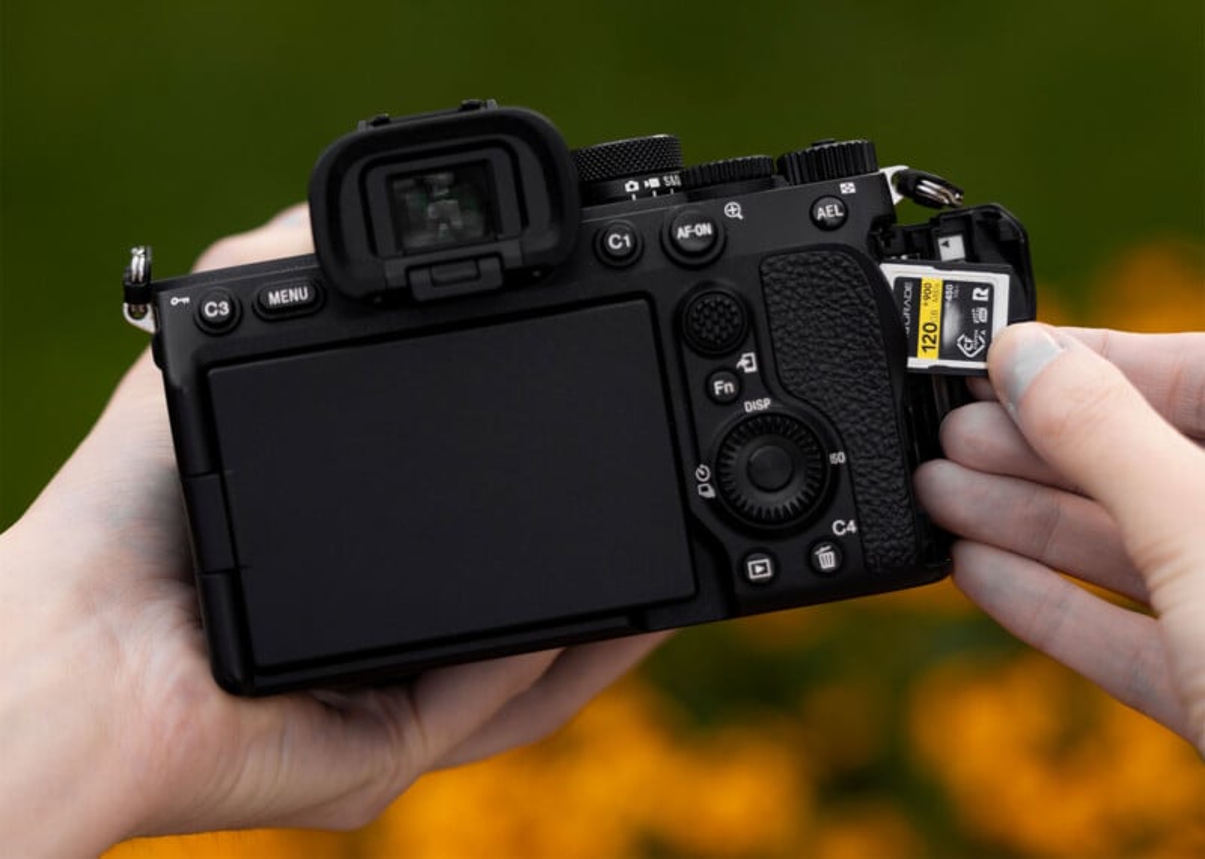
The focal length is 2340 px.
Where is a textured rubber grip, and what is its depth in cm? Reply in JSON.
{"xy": [845, 386], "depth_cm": 39.4}
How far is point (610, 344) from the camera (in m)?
0.388
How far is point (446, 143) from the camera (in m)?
0.382
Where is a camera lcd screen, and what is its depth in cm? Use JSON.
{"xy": [452, 482], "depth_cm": 38.7}
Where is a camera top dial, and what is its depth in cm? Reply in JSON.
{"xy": [630, 169], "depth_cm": 40.0}
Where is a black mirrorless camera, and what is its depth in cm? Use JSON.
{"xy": [562, 395], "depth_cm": 38.7}
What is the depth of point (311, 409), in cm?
38.5
